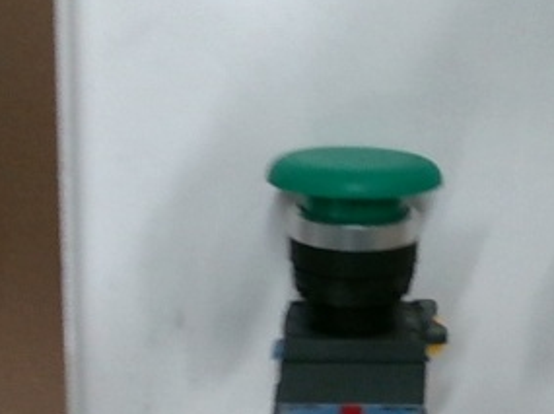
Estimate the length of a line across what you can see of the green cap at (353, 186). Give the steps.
Actual span ≈ 4.3 cm
Edges: (277, 186), (436, 186)
Span in pixels = 436 − 277 = 159 px
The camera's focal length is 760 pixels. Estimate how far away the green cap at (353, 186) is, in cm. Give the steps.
Depth = focal length × actual span / span in pixels = 760 × 4.3 / 159 = 20.6 cm
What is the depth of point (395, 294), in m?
0.199
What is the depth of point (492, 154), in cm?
22.5
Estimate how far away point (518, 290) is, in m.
0.233
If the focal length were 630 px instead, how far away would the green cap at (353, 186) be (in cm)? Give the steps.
Depth = focal length × actual span / span in pixels = 630 × 4.3 / 159 = 17.0 cm
